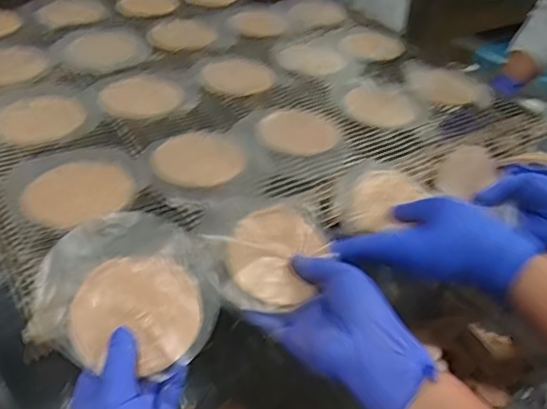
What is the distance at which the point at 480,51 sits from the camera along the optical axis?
184.5cm

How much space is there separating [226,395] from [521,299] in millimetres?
476

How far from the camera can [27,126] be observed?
1.684 feet

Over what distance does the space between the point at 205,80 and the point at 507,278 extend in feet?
1.314

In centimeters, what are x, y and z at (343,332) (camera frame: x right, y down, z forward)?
(4.8, 8.8, 34.9)

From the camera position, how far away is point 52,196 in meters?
0.426

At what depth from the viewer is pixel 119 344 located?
13.34 inches

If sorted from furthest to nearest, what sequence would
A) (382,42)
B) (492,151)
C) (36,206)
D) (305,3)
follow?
1. (305,3)
2. (382,42)
3. (492,151)
4. (36,206)

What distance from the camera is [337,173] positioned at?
1.639 ft

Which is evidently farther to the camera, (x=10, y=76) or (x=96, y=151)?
(x=10, y=76)

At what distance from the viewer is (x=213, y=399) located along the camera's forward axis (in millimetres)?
729

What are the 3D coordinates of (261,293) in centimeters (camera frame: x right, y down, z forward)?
(-0.9, 7.0, 39.8)

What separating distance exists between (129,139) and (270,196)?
0.174 m

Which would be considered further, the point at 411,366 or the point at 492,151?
the point at 492,151

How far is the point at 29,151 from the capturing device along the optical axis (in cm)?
49.4

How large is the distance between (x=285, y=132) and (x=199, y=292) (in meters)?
0.226

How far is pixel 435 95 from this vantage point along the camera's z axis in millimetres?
606

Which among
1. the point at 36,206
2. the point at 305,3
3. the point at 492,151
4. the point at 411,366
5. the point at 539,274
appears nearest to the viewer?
the point at 411,366

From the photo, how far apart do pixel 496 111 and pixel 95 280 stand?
1.721 feet

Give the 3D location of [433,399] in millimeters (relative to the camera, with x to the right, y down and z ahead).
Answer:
(100, 122, 319)

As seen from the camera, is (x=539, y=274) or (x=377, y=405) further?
(x=539, y=274)

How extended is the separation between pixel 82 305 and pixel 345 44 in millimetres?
542

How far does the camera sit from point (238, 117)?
1.866ft
